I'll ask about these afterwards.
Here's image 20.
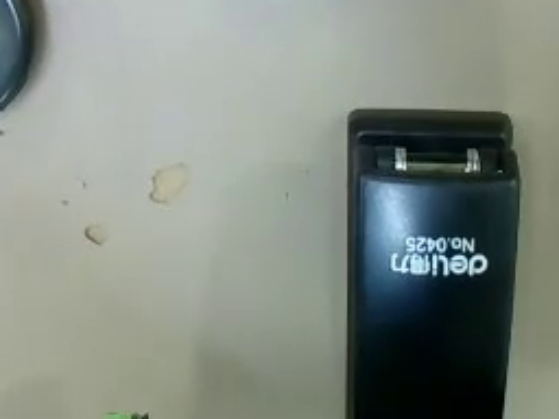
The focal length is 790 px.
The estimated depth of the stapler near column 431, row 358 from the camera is 13.6 cm.
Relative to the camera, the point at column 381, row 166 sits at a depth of 13.4 cm.
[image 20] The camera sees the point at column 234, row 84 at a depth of 15.9 cm.
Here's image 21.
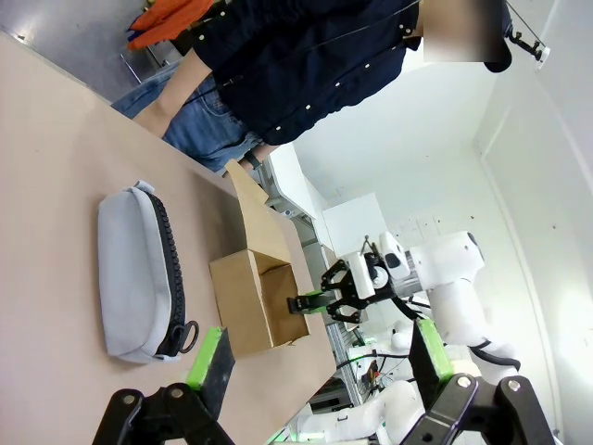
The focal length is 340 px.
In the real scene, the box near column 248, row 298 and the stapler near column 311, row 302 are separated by 14.4 cm, point to point.
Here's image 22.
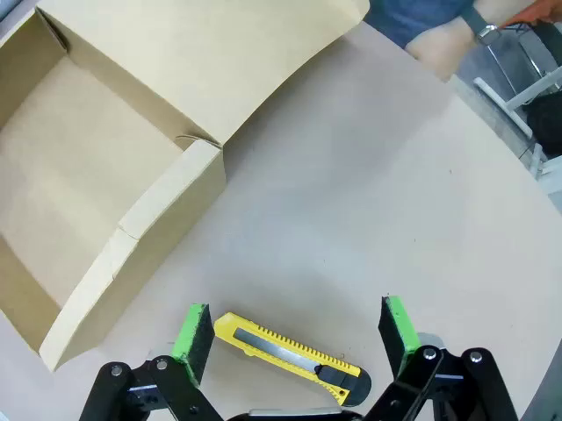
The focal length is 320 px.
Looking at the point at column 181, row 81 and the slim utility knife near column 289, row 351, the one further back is the slim utility knife near column 289, row 351.
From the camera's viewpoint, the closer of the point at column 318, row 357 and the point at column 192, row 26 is the point at column 192, row 26.
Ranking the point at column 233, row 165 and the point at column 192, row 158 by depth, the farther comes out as the point at column 233, row 165.
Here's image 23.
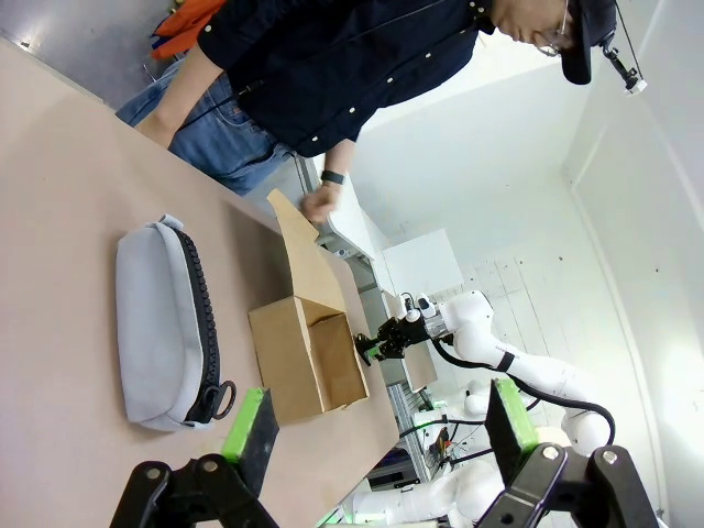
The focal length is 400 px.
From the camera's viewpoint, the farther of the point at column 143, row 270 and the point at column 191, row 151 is the point at column 191, row 151.
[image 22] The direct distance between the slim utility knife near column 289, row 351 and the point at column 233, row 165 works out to 16.3 cm.
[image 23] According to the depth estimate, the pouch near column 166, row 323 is 34.8 cm from the camera.
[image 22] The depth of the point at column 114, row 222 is 24.7 cm.
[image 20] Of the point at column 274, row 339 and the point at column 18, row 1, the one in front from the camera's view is the point at column 18, row 1.
